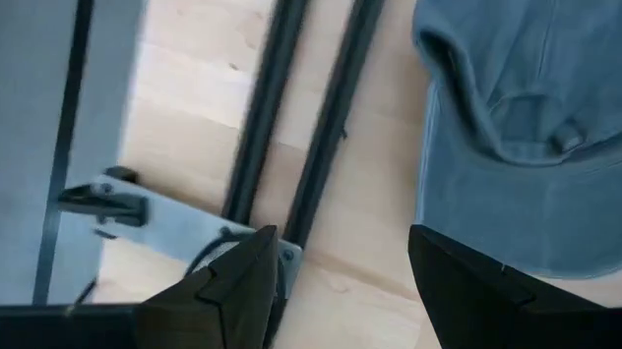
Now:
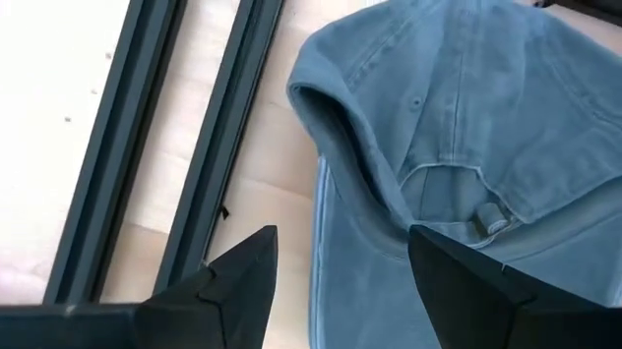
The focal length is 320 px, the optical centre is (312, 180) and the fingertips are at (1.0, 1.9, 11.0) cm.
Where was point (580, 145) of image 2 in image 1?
out of view
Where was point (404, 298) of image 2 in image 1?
[487, 199]
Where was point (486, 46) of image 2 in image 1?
out of view
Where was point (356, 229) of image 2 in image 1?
[454, 142]
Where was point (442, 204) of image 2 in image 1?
[524, 127]
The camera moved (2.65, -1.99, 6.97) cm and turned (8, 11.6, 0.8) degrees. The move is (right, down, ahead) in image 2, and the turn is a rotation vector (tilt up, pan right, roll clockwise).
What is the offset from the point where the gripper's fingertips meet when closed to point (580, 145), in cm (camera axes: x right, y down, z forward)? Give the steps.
Match in image 1: out of view, so can't triangulate
Estimated depth ~ 16.3 cm
Right of the camera = (x - centre x) * depth / focal length = (580 - 312) * 16.3 / 320 = 13.7 cm
Down from the camera = (y - centre y) * depth / focal length = (145 - 180) * 16.3 / 320 = -1.8 cm
Offset = (right, down, depth) - fingertips = (13.7, -1.8, 16.3) - (1.0, 1.9, 11.0) = (12.7, -3.7, 5.3) cm
Is that point where the fingertips would close? no
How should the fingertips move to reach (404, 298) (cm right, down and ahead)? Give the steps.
Match in image 1: (487, 199)
Lens distortion: small
Without the rotation = (487, 199) rotated by (-8, -11.6, -0.8) degrees = (413, 239)
Shift in y = 239 - 298 = -59 px
Pixels from centre = 239 - 180 = 59 px
Depth = (focal length * move down - pixels from centre * move ahead) / shift = (320 * (-1.99) - 59 * 6.97) / (-59) = (-636.8 - 411.23) / (-59) = -1048.03 / (-59) = 17.8 cm
Right of the camera = (x - centre x) * depth / focal length = (404 - 312) * 17.8 / 320 = 5.1 cm
Down from the camera = (y - centre y) * depth / focal length = (298 - 180) * 17.8 / 320 = 6.6 cm
Offset = (right, down, depth) - fingertips = (5.1, 6.6, 17.8) - (1.0, 1.9, 11.0) = (4.1, 4.7, 6.8) cm
Is that point where the fingertips would close? no
